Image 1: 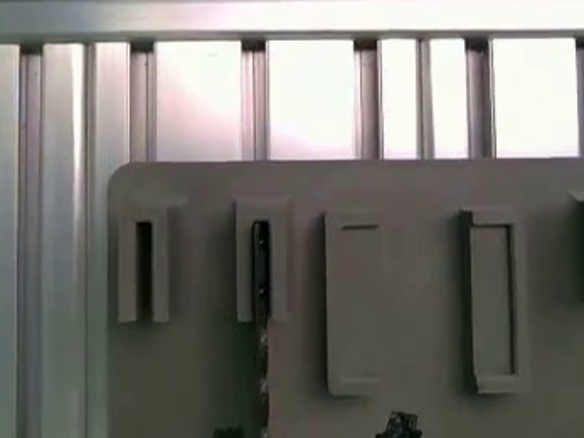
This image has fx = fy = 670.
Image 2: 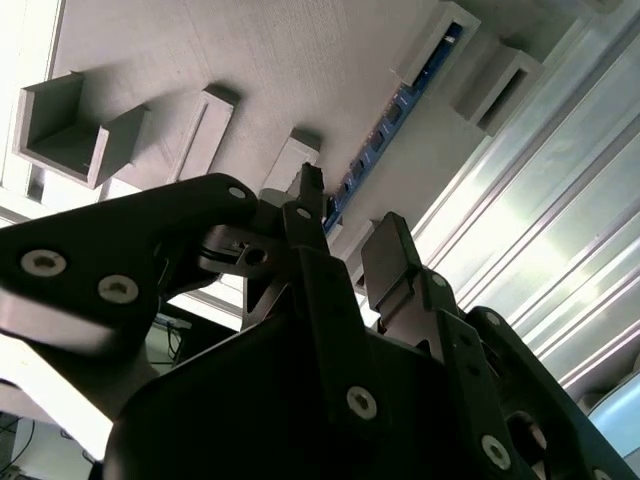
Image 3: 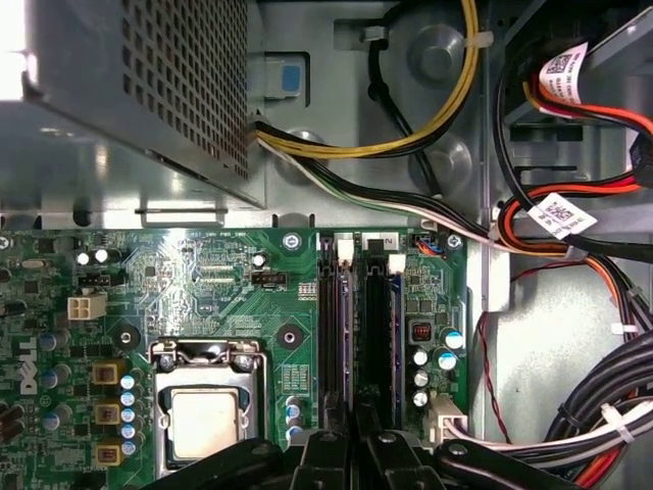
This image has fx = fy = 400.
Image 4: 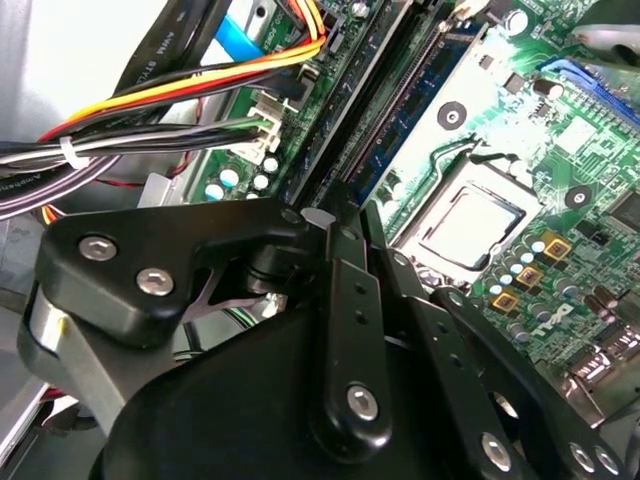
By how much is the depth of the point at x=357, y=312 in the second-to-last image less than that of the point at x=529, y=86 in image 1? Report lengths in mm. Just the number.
65
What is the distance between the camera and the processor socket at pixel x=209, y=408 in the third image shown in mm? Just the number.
178
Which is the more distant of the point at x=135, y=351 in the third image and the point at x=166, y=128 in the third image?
point at x=135, y=351 in the third image
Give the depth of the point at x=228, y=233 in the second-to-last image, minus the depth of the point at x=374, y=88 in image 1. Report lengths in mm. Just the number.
-51
